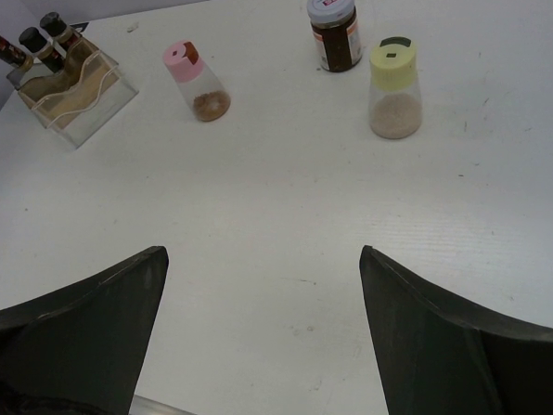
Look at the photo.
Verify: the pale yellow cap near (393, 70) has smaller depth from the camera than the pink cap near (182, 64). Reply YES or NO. YES.
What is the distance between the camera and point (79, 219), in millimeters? 554
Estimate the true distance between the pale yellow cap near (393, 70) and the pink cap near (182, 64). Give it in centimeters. 27.5
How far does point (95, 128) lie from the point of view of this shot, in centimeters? 64.5
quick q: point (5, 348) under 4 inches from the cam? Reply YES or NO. YES.
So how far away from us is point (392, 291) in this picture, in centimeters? 11.0
